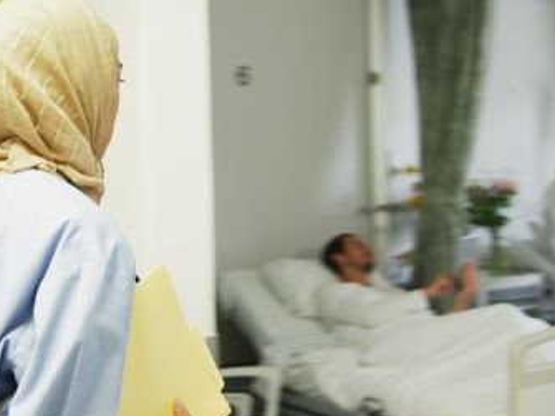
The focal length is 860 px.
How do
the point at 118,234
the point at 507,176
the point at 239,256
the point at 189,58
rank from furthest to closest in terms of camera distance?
1. the point at 507,176
2. the point at 239,256
3. the point at 189,58
4. the point at 118,234

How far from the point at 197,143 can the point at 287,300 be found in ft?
7.18

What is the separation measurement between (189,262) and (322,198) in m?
3.10

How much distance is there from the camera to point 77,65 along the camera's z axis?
3.86 ft

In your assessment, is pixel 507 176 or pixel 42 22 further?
pixel 507 176

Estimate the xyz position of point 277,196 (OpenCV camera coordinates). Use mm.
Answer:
(0, -71, 5192)

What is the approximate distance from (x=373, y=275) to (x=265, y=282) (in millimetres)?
597

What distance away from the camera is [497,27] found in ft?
20.4

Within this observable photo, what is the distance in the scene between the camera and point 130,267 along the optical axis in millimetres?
1069

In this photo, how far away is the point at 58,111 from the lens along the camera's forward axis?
3.77 feet

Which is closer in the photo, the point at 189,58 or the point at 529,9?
the point at 189,58

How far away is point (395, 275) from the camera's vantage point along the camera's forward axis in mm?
5587

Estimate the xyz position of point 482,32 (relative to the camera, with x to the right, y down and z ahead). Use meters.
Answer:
(1.22, -1.04, 5.06)

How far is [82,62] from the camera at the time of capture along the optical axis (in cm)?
118

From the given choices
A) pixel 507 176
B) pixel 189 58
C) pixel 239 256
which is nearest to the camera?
pixel 189 58

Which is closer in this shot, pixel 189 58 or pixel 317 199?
pixel 189 58

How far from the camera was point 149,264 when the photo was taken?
2.28m

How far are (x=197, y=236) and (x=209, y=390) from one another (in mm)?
1093

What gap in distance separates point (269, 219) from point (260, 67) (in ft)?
3.00

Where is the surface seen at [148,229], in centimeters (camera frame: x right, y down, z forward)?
(-34, 6, 226)

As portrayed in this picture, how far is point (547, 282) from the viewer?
18.0ft

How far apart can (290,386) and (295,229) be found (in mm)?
1687

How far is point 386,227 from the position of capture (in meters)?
5.60
